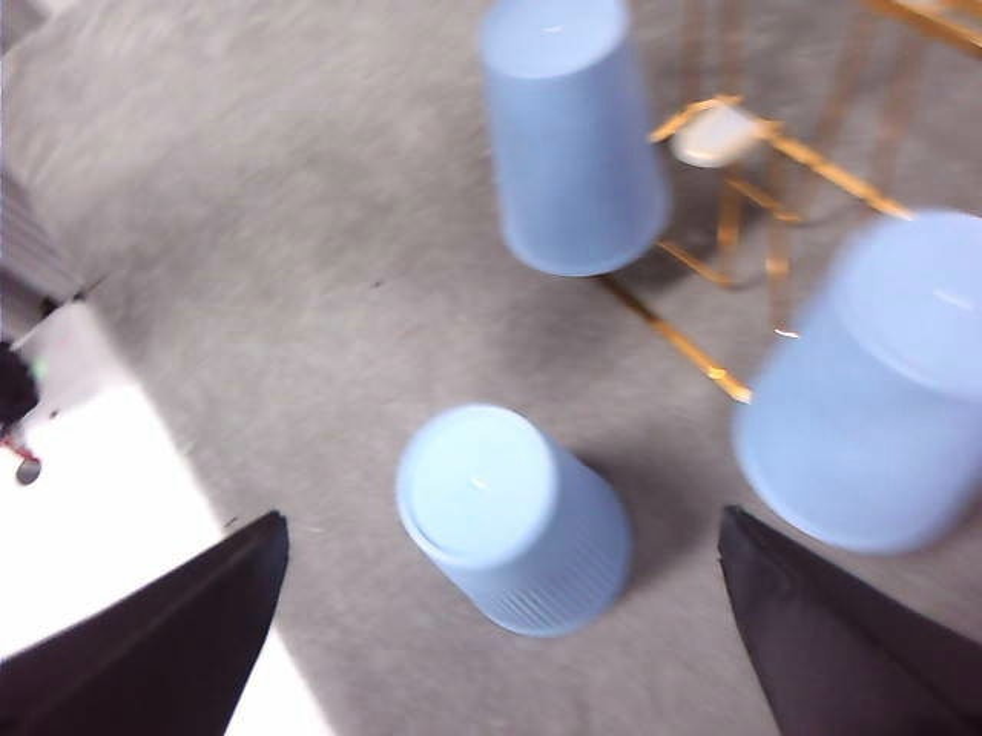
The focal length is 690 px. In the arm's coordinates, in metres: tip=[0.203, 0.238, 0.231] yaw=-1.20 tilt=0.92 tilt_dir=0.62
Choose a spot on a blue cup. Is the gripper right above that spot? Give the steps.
Blue cup: at (585, 200)
Where the gripper would land: (644, 661)
Offset right in the image ≈ 0.001 m
Offset up in the image ≈ 0.172 m
Image right, in the arm's axes = (cos(yaw), sin(yaw)) = (cos(-1.20), sin(-1.20)) = (0.362, -0.932)
Image up, in the arm's axes = (-sin(yaw), cos(yaw)) = (0.932, 0.362)
Move = offset right * image right + offset up * image up = 0.001 * (0.362, -0.932) + 0.172 * (0.932, 0.362) = (0.161, 0.061) m
Target = tip + move = (0.203, 0.238) + (0.161, 0.061) = (0.364, 0.299) m
Length of the move = sqrt(0.161^2 + 0.061^2) = 0.172 m
Lined up (within 0.02 m)? 0.172 >= 0.02, so no
